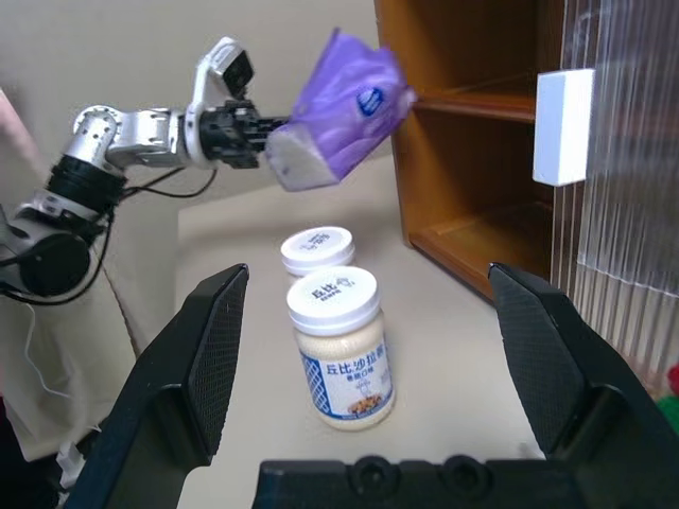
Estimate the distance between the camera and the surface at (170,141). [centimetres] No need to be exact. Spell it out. forty-one centimetres
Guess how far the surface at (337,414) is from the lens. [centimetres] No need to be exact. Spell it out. twenty-six centimetres
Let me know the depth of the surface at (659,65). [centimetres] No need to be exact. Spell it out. eighteen centimetres
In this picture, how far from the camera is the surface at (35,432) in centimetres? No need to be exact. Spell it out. one hundred six centimetres
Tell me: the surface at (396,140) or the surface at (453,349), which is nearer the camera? the surface at (453,349)
